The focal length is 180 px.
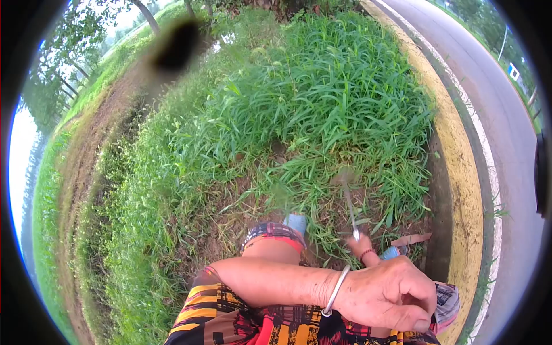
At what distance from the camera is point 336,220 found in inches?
26.85

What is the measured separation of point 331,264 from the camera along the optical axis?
0.62 meters

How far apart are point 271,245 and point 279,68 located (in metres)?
0.69

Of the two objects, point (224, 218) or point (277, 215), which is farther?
point (224, 218)

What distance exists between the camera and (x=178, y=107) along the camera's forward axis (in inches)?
58.96

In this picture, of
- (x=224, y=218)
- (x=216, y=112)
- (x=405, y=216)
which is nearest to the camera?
(x=405, y=216)

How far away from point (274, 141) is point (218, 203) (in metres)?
0.44

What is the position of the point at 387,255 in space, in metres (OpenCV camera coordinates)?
(0.411, 0.314, 0.535)

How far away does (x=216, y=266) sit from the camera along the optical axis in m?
0.23

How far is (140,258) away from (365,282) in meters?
1.25

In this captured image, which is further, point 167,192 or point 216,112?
point 167,192

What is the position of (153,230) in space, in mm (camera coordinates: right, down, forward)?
(-861, 388, 937)

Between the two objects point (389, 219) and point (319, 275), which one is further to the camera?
point (389, 219)

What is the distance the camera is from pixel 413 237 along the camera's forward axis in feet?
1.74

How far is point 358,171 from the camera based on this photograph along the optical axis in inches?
26.61

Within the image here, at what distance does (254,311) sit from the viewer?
21.0 centimetres

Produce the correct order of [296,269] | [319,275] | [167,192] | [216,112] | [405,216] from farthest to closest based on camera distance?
[167,192]
[216,112]
[405,216]
[296,269]
[319,275]

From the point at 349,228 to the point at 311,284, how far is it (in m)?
0.57

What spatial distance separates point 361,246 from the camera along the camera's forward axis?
48.2 centimetres

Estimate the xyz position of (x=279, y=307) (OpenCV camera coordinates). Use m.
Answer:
(-0.001, 0.196, 0.207)

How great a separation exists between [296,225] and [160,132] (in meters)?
1.60

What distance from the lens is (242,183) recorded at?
0.89m

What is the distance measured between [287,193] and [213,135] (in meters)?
0.48
